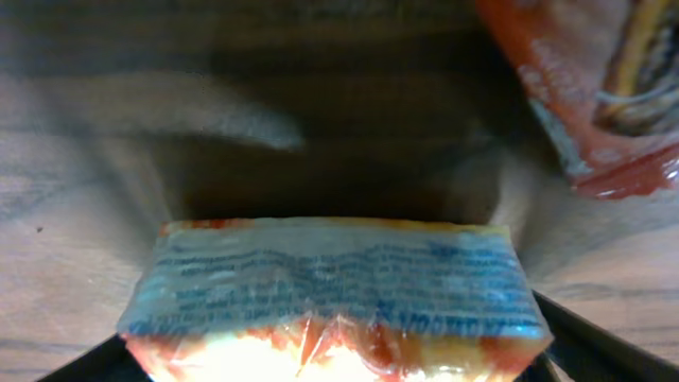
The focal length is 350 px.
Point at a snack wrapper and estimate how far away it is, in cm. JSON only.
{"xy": [298, 298], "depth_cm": 6.0}
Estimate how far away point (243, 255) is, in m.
0.066
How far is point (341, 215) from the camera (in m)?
0.077
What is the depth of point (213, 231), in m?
0.070
